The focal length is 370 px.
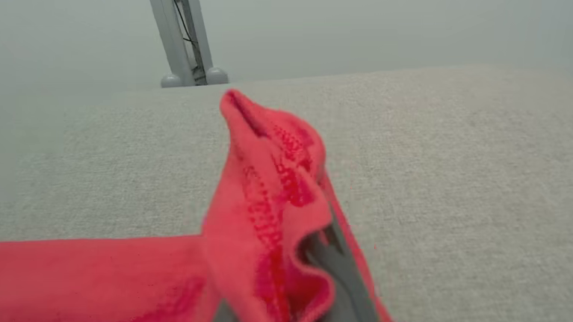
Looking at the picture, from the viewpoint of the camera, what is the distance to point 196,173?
0.782 ft

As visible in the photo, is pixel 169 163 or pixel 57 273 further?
pixel 169 163

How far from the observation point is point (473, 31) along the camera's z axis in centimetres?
67.3

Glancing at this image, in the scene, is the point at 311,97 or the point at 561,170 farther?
the point at 311,97

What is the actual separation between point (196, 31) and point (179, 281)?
0.597 metres

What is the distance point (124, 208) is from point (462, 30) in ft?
2.201

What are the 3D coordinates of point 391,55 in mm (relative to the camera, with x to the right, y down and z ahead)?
(196, -195, 699)

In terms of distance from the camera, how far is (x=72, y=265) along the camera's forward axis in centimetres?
17.4

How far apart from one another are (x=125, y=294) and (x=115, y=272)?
0.056 feet

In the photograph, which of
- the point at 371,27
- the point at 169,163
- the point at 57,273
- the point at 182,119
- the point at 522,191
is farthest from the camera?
the point at 371,27

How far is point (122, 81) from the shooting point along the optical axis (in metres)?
0.714

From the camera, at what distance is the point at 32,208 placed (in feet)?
0.729

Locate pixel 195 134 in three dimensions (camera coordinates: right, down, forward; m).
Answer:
(-0.068, -0.020, 0.282)

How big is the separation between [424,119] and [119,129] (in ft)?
0.783

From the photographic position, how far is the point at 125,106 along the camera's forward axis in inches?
13.31

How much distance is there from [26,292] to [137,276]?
0.158 ft

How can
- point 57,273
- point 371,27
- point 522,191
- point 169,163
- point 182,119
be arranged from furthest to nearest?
1. point 371,27
2. point 182,119
3. point 169,163
4. point 522,191
5. point 57,273

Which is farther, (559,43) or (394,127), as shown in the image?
(559,43)

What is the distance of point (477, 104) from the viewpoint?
29.7 cm

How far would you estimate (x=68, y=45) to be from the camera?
67.8 centimetres

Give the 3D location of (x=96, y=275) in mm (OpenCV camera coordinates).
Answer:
(-88, 53, 167)

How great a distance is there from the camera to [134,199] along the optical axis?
0.221m

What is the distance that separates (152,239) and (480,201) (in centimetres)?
18.2
